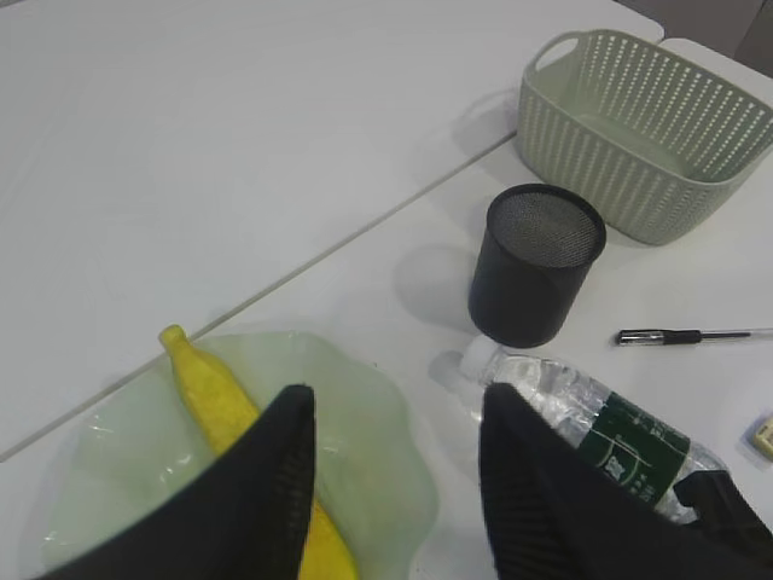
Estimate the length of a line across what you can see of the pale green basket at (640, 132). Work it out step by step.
Real size ≈ 20.8 cm
Edge pixels: (525, 67), (734, 192)
Apparent size = √((734 - 525)² + (192 - 67)²) = 244 px
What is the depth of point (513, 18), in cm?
78.3
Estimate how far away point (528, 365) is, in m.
0.410
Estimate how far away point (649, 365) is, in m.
0.467
